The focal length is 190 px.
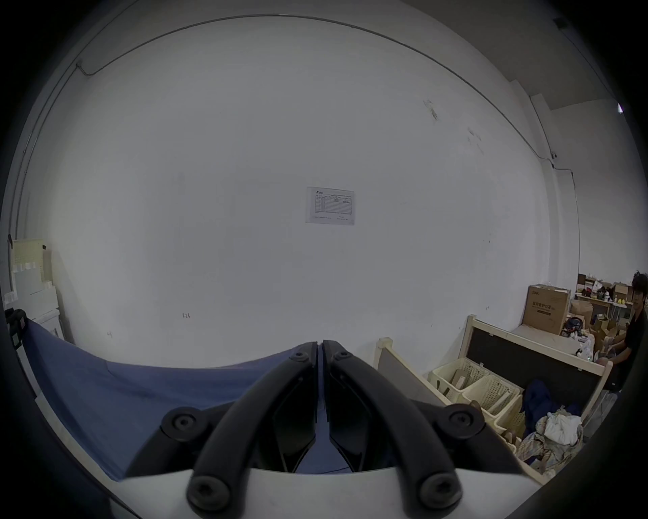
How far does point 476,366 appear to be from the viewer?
969 mm

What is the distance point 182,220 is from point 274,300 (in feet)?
1.78

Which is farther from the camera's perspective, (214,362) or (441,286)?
(441,286)

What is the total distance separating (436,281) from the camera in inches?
39.41

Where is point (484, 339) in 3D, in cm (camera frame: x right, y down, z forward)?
(114.4, 57.0, 98.2)

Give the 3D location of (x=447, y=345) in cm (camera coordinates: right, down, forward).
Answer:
(86.2, 60.0, 108.6)

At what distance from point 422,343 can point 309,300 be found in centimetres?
77.5

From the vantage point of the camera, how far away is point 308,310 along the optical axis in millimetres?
842

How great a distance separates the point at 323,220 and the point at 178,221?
652mm

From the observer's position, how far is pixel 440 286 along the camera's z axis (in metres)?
1.01

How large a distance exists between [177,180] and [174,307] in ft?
1.89

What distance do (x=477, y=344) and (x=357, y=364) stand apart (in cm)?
157.7

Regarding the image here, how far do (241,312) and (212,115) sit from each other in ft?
3.14

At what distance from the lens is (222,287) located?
2.449ft

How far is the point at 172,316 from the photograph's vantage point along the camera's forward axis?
0.69 meters

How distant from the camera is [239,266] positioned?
0.76 metres

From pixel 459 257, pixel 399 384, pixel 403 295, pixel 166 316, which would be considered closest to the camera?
pixel 399 384

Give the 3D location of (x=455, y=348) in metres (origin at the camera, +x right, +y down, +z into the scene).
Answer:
(0.984, 0.662, 1.120)

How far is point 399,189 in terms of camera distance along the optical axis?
899 mm

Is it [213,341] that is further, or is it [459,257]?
[459,257]

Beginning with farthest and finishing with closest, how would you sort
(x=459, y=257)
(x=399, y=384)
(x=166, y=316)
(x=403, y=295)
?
(x=459, y=257) > (x=403, y=295) > (x=166, y=316) > (x=399, y=384)

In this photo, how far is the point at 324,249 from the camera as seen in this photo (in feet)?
2.75

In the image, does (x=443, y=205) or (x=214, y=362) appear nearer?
(x=214, y=362)
